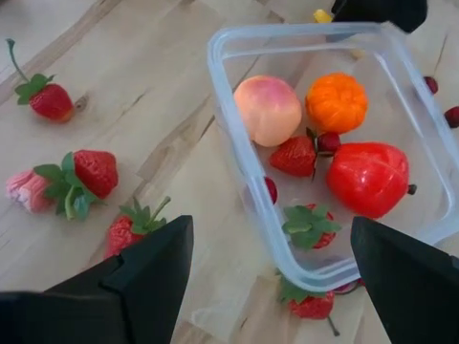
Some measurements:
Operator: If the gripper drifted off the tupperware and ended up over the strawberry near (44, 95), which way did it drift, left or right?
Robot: left
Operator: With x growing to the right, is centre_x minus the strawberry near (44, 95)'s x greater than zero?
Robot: yes
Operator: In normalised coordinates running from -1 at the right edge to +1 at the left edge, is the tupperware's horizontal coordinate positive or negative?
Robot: negative
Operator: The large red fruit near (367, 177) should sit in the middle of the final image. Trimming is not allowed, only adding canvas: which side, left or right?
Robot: right
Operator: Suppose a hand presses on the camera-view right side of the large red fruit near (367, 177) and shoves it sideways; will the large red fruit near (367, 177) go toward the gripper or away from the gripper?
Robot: toward the gripper
